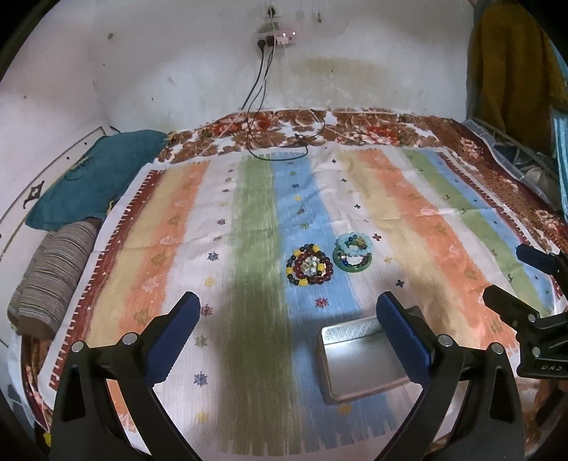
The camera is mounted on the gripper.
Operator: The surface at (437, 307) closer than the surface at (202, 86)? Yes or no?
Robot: Yes.
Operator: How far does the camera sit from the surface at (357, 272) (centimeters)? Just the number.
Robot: 37.2
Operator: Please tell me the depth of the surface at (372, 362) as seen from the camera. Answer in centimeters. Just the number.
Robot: 25.3
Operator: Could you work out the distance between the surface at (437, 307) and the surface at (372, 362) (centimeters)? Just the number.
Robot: 15.5
